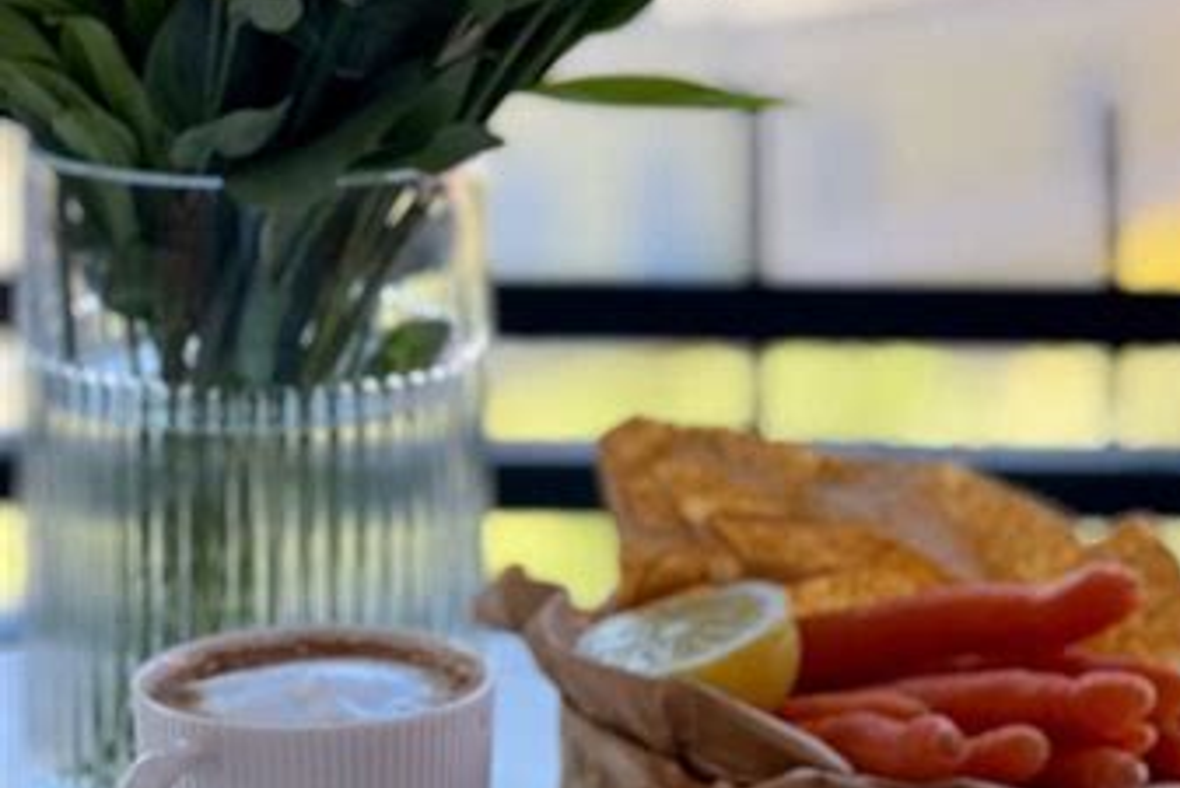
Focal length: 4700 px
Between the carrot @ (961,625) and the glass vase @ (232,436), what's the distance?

0.7 ft

